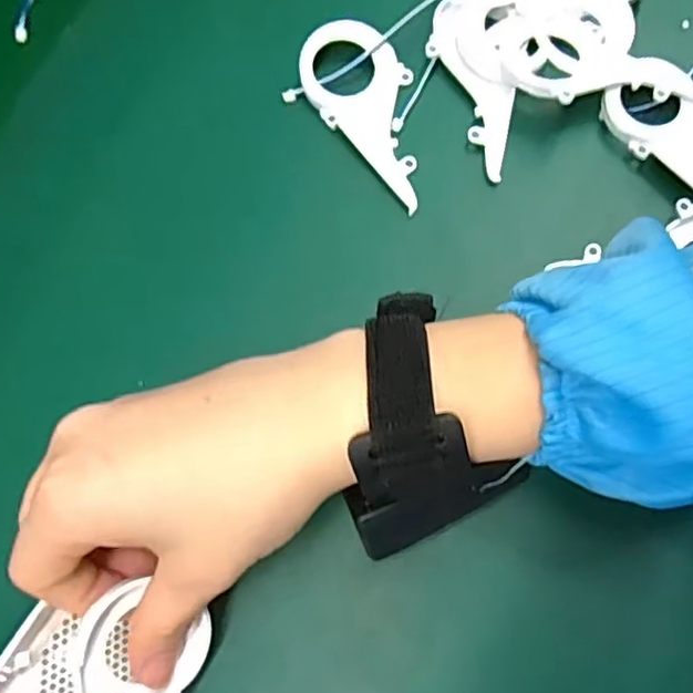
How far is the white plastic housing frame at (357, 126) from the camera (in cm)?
31.8
